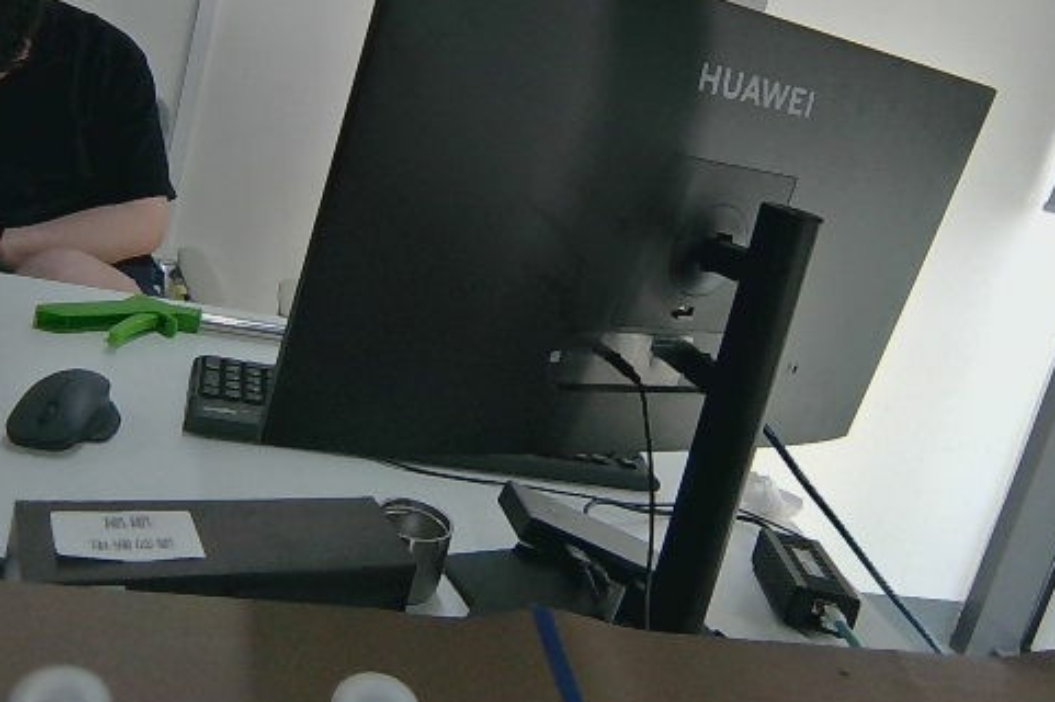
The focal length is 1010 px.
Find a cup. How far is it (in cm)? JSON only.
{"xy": [424, 527], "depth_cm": 72.4}
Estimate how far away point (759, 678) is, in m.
0.534
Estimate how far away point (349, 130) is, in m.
0.539
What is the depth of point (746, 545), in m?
0.909
